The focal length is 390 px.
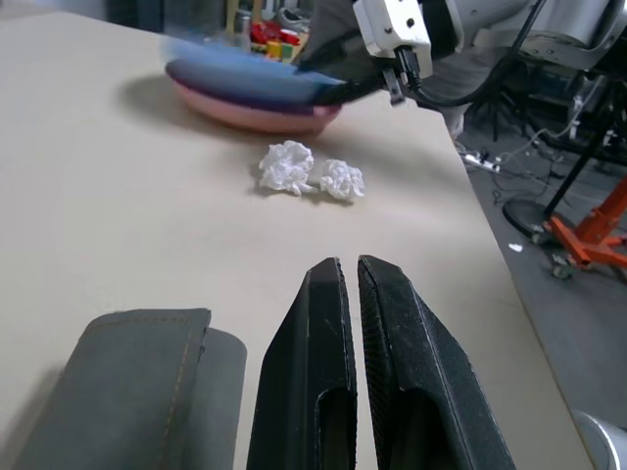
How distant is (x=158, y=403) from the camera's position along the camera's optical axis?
0.120 meters

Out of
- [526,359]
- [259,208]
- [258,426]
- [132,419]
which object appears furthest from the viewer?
[259,208]

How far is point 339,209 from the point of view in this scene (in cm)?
30.2

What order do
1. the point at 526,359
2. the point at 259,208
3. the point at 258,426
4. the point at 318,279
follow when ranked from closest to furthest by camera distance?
the point at 258,426, the point at 318,279, the point at 526,359, the point at 259,208

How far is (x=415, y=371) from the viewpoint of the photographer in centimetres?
6.1

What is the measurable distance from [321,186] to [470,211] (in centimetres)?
14.2

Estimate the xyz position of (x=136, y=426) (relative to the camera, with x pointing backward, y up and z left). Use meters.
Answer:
(-0.114, -0.057, 0.054)

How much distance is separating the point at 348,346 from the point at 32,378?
153 mm

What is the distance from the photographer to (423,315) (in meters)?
0.072

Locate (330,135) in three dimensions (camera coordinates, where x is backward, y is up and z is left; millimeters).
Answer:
(-406, 106, -17)

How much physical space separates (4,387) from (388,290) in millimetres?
161

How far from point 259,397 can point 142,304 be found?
150 mm

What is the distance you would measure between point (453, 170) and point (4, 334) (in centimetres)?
39.3

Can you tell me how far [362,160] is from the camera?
378 millimetres

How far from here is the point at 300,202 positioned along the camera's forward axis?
0.298m

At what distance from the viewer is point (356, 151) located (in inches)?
15.32

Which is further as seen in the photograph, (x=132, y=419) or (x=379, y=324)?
(x=132, y=419)

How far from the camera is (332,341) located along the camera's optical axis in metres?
0.065

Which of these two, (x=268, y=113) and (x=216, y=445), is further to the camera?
(x=268, y=113)

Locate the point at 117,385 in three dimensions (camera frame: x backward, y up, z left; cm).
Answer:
(-12.3, -4.9, 6.4)

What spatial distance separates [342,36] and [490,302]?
23.6 centimetres

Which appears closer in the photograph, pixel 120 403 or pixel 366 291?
pixel 366 291

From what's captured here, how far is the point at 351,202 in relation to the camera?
0.313 m
